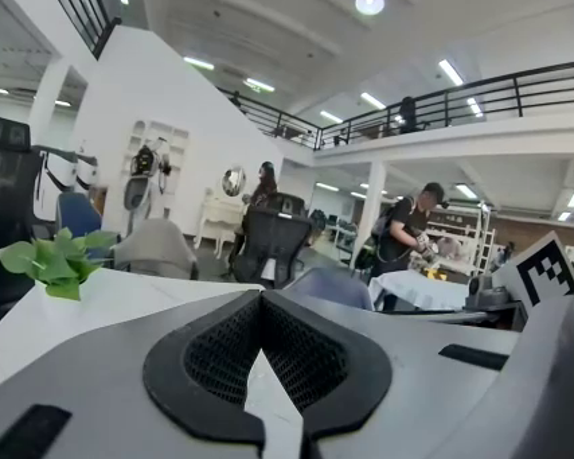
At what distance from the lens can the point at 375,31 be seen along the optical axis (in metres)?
3.69

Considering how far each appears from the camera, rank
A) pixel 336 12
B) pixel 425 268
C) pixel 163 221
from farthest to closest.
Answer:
pixel 336 12 → pixel 425 268 → pixel 163 221

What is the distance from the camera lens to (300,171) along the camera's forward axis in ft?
20.04

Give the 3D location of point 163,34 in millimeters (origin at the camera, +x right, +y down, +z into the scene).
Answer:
(-3543, -5761, 3614)

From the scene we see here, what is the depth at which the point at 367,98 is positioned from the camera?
5.98m

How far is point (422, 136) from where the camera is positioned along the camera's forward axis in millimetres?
3118

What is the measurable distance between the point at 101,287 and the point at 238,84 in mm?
8078

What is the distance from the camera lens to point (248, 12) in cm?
341.7

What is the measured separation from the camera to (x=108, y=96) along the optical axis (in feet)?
6.67

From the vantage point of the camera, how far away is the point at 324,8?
324.1 cm

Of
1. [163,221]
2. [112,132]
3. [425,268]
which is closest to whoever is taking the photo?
[163,221]

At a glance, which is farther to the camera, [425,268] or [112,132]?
[112,132]

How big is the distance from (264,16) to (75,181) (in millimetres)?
5723

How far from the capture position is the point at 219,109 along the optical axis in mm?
3042

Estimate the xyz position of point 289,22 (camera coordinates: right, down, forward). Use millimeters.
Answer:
(306, -5392, 3731)

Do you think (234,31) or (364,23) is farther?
(234,31)

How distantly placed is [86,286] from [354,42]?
706.4cm

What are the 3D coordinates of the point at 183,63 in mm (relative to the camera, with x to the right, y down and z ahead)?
(-1749, -2872, 2516)

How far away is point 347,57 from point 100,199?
22.560 ft

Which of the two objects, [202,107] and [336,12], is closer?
[202,107]

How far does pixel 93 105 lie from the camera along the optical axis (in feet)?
6.43

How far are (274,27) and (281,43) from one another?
639 millimetres

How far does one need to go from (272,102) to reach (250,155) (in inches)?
190.32
